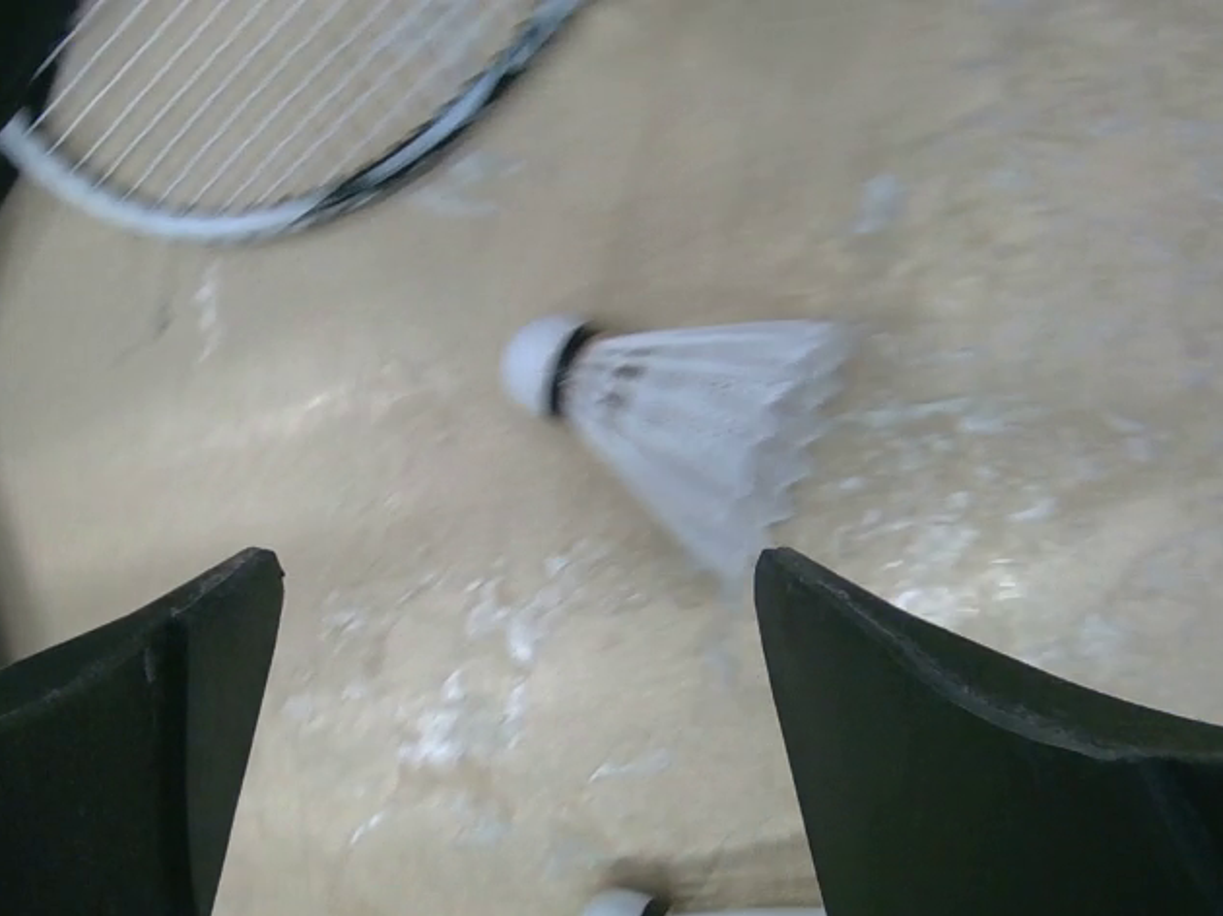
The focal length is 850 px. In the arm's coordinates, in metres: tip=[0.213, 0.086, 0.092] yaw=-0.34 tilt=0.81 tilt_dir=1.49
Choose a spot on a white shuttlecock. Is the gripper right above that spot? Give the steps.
White shuttlecock: at (690, 402)
Where the gripper would land: (602, 497)
Gap right in the image: about 0.024 m
Gap up in the image: about 0.026 m
Image right, in the arm's axes = (cos(yaw), sin(yaw)) = (cos(-0.34), sin(-0.34)) = (0.943, -0.333)
Image up, in the arm's axes = (-sin(yaw), cos(yaw)) = (0.333, 0.943)
Move = gap right * image right + gap up * image up = 0.024 * (0.943, -0.333) + 0.026 * (0.333, 0.943) = (0.031, 0.017) m
Goal = tip + move = (0.213, 0.086) + (0.031, 0.017) = (0.244, 0.103) m
Distance to move = sqrt(0.031^2 + 0.017^2) = 0.035 m
Lined up (within 0.02 m)? 0.035 >= 0.02, so no
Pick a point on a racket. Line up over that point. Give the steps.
Racket: at (239, 117)
Where the gripper would land: (602, 497)
Gap right in the image: about -0.104 m
Gap up in the image: about 0.108 m
Image right, in the arm's axes = (cos(yaw), sin(yaw)) = (cos(-0.34), sin(-0.34)) = (0.943, -0.333)
Image up, in the arm's axes = (-sin(yaw), cos(yaw)) = (0.333, 0.943)
Move = gap right * image right + gap up * image up = -0.104 * (0.943, -0.333) + 0.108 * (0.333, 0.943) = (-0.062, 0.136) m
Goal = tip + move = (0.213, 0.086) + (-0.062, 0.136) = (0.151, 0.222) m
Distance to move = sqrt((-0.062)^2 + 0.136^2) = 0.149 m
Lined up before moving (within 0.02 m)? 0.149 >= 0.02, so no
